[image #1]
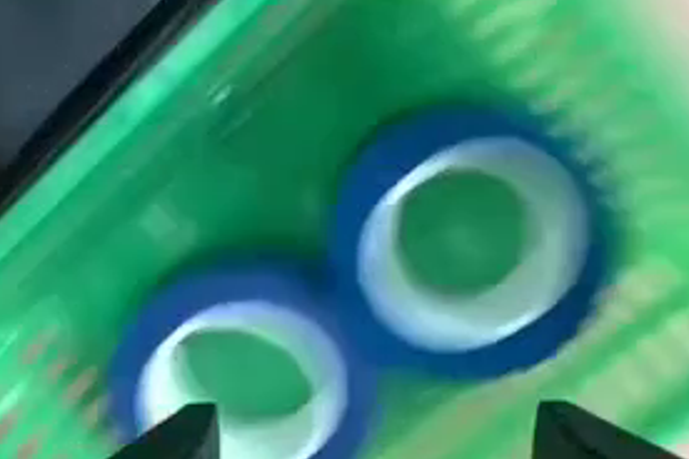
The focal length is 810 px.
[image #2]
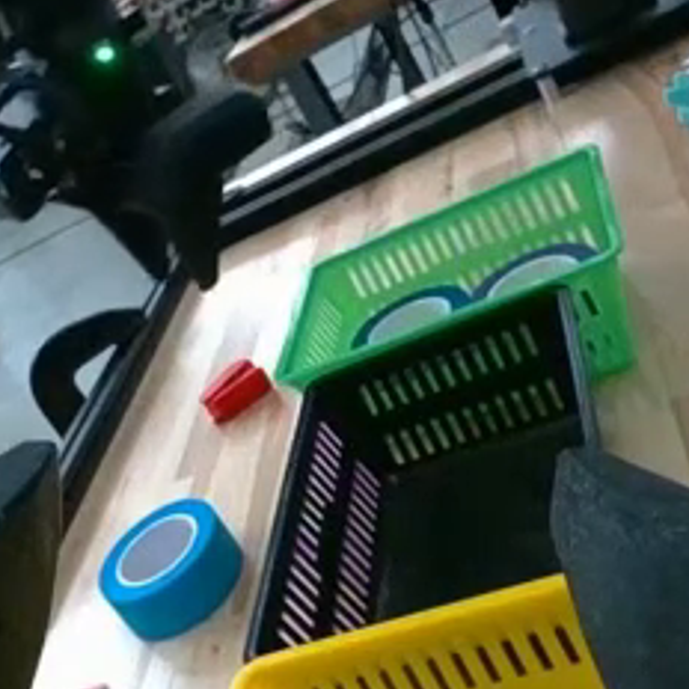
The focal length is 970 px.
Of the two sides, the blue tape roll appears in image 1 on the right.
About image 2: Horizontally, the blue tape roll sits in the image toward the left.
